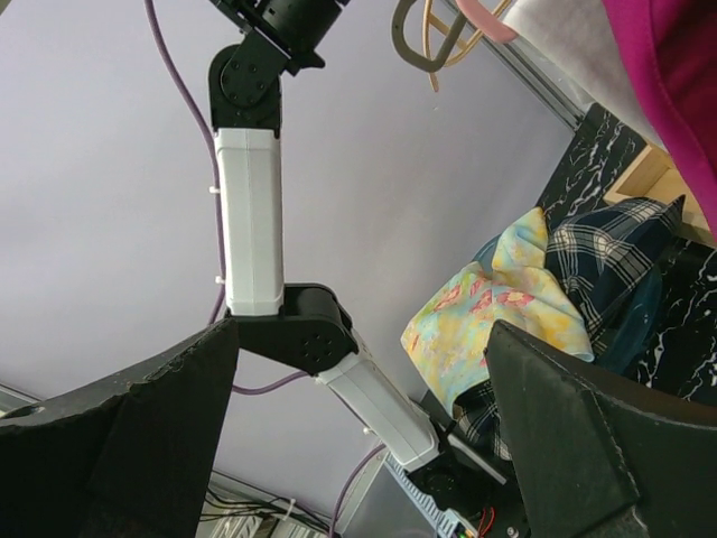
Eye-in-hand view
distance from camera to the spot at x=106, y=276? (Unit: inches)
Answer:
I'd estimate 28 in.
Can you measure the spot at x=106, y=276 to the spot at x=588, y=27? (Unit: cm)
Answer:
Around 74 cm.
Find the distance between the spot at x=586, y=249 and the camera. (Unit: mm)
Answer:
Its depth is about 563 mm.
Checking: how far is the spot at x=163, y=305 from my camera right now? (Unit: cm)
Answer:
It's roughly 75 cm from the lens.
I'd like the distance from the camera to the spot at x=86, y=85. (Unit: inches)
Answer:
Maybe 27 in.
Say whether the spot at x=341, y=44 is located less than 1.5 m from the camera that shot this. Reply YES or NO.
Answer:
YES.
